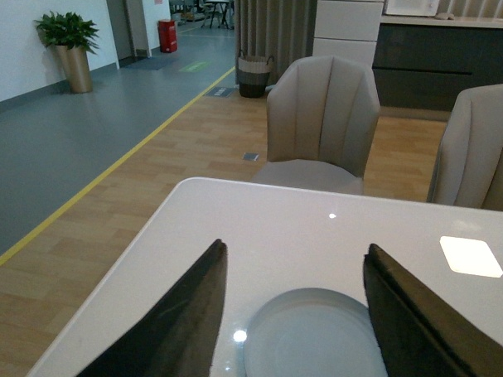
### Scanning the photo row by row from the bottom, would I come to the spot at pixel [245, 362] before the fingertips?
Yes.

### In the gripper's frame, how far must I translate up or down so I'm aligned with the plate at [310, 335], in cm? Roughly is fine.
Down by 35 cm.

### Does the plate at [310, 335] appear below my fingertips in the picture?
Yes.

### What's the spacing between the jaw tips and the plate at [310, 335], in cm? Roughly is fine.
41 cm.

